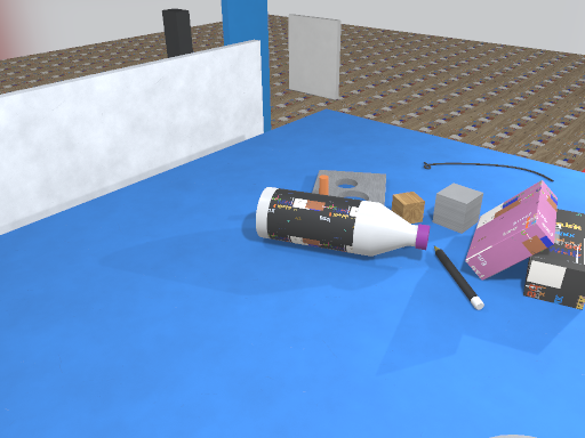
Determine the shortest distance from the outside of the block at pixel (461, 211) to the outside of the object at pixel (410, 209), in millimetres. 14 mm.
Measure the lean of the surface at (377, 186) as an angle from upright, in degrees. 90°.
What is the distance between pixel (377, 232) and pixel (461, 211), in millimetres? 145 mm.
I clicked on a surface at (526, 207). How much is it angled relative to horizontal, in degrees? 46°.
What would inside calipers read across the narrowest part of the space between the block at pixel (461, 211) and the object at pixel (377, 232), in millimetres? 77 mm.
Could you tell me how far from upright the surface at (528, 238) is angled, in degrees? 0°.
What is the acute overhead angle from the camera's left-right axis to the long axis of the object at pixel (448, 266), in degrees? 80°.
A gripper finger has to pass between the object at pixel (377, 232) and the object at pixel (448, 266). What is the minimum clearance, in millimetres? 18 mm.
